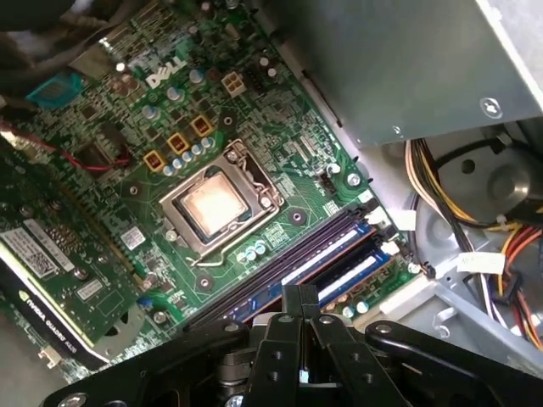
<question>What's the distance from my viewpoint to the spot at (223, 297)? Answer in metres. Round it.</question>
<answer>The camera is 0.22 m from the spot at (223, 297).</answer>
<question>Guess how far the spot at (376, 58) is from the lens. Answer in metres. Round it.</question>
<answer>Close to 0.12 m.</answer>
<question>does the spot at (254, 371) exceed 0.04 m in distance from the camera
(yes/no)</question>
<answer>yes</answer>
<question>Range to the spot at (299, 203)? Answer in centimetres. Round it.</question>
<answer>I'd say 22 cm.</answer>
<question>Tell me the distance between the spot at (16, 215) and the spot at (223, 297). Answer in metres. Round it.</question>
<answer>They're about 0.12 m apart.</answer>
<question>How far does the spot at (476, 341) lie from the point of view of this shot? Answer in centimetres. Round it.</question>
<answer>About 24 cm from the camera.</answer>
